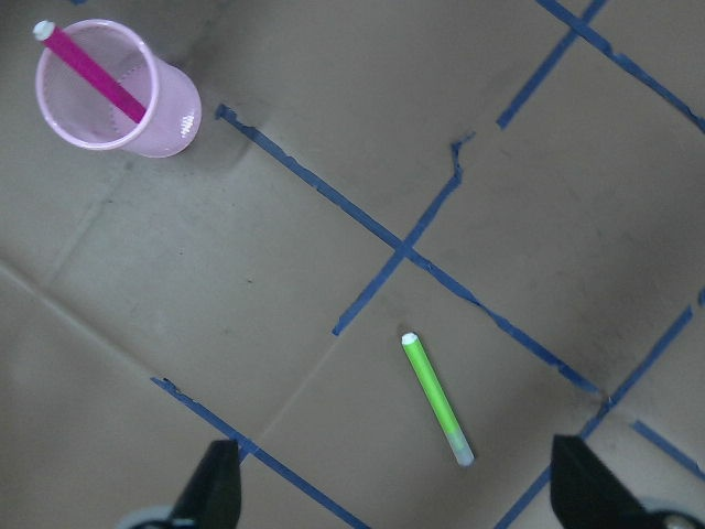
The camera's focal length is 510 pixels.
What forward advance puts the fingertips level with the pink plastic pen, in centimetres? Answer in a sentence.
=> The remaining forward travel before the fingers are even with the pink plastic pen is 20.1 cm.
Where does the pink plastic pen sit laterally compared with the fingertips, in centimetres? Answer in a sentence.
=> The off-center distance of the pink plastic pen from the gripper centerline is 22.0 cm to the left.
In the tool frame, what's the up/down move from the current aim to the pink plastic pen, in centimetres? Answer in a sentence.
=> To line the gripper up with the pink plastic pen in its own frame, it must move 19.7 cm up.
